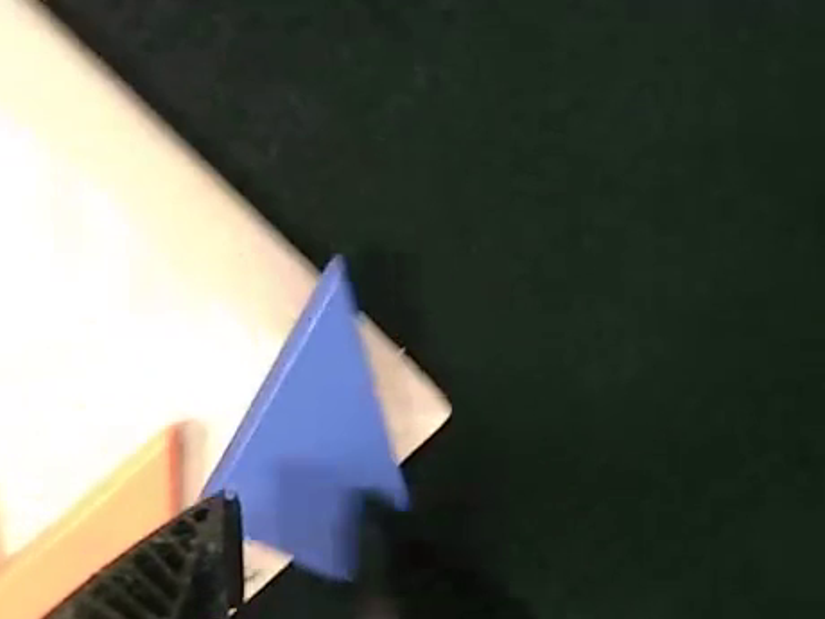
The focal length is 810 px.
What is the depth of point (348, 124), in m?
0.130
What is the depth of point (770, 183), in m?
0.136
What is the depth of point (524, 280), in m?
0.140
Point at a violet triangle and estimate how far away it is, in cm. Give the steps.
Location: (314, 427)
Endpoints: (264, 382), (394, 454)
Span in pixels = sqrt((394 - 264)^2 + (454 - 382)^2) = 149 px
Physical span: about 2.5 cm
Depth = focal length * physical span / span in pixels = 810 * 2.5 / 149 = 13.6 cm
